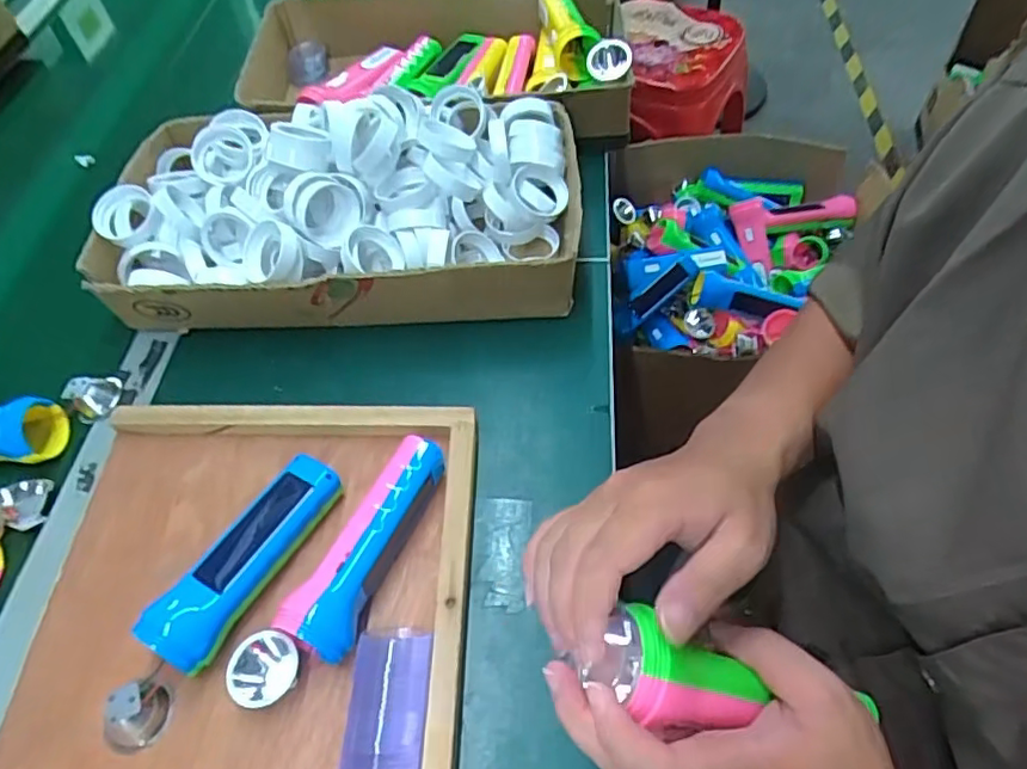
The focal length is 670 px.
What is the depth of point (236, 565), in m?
0.435
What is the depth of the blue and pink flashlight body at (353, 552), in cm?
45.5
